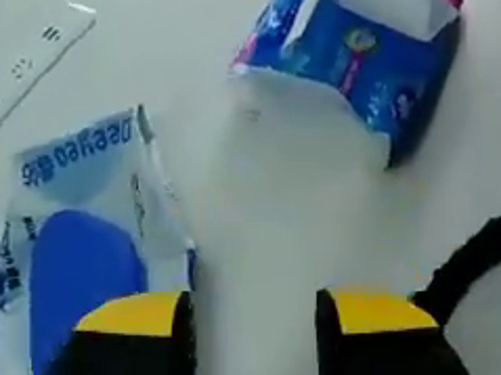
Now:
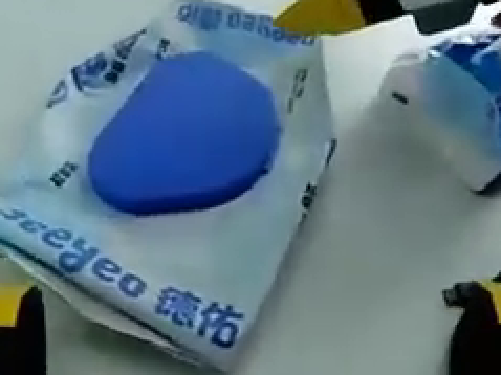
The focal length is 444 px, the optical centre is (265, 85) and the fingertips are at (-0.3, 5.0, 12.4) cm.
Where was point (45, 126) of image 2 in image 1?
[1, 373]
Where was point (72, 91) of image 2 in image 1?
out of view
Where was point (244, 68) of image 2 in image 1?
[91, 208]
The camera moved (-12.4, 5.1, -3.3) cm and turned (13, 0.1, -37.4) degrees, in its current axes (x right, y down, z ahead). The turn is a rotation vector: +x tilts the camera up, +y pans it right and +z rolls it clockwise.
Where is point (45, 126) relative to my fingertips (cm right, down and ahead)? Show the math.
In image 1: (1, 373)
Lens distortion: too large to triangulate
Depth by eye ≈ 18.2 cm
Right of the camera ≈ -9.9 cm
Down from the camera ≈ 1.9 cm
From the fingertips = (right, down, depth) - fingertips = (-9.9, 1.9, 18.2) - (-0.3, 5.0, 12.4) = (-9.6, -3.1, 5.8) cm
Between the fingers? no
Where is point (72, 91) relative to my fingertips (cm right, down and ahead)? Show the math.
In image 1: out of view, so can't triangulate
Depth by eye ≈ 20.8 cm
Right of the camera ≈ -9.7 cm
Down from the camera ≈ 0.3 cm
From the fingertips = (right, down, depth) - fingertips = (-9.7, 0.3, 20.8) - (-0.3, 5.0, 12.4) = (-9.4, -4.7, 8.4) cm
Between the fingers? no
